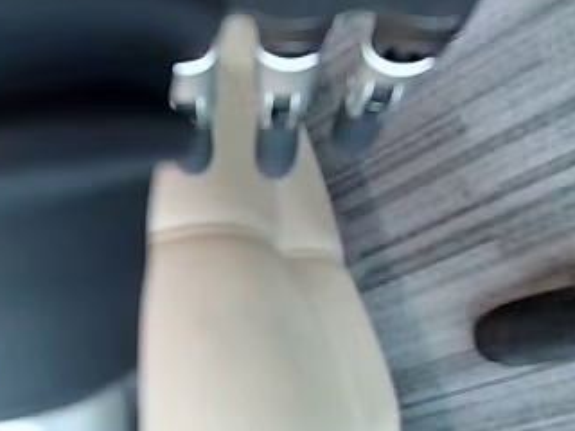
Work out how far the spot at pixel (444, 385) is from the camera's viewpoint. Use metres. Depth: 0.60 metres.
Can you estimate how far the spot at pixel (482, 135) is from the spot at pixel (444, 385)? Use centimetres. About 26 centimetres apart.
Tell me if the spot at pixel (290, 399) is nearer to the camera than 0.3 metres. no
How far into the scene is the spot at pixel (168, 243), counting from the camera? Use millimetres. Maybe 360 millimetres.
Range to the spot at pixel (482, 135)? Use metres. That's 0.62 metres.
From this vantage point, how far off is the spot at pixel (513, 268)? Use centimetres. I'd estimate 59 centimetres.
